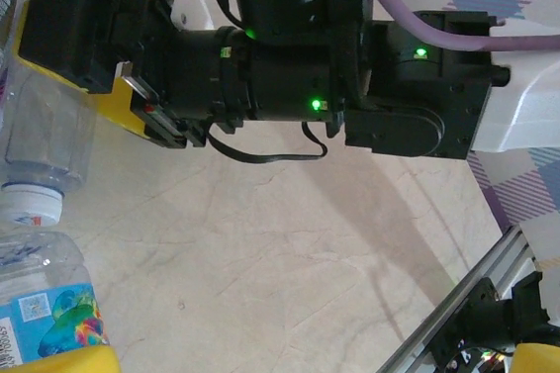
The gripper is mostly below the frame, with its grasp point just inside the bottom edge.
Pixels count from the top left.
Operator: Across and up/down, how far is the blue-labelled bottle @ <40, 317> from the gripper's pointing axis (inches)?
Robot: left 5.5 inches, then down 2.3 inches
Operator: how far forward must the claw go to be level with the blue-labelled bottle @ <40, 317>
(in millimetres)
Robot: 86 millimetres
